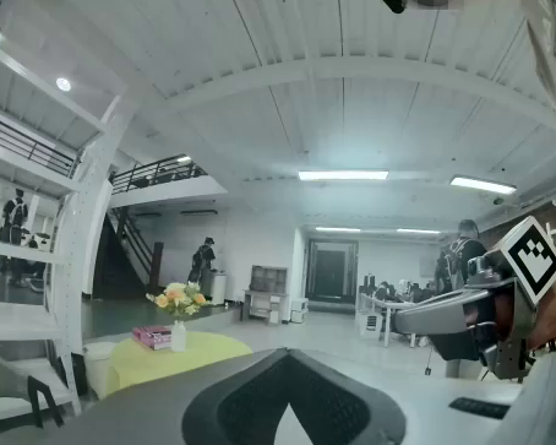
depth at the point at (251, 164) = 3.21 m
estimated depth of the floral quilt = no floral quilt visible
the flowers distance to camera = 0.61 m
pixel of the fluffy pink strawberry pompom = no fluffy pink strawberry pompom in view
